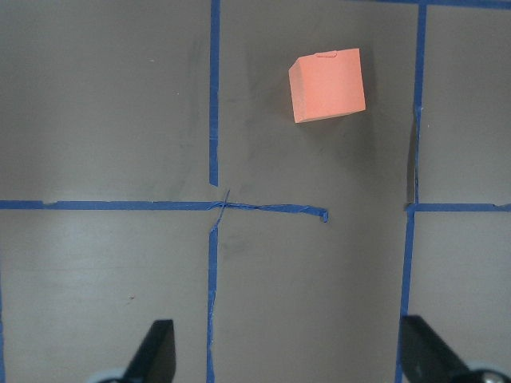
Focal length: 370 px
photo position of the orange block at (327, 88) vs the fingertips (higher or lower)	Higher.
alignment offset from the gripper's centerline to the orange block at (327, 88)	0.057 metres to the right, then 0.136 metres up.
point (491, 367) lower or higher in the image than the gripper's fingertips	Lower.
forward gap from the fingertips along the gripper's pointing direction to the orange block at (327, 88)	0.225 metres.
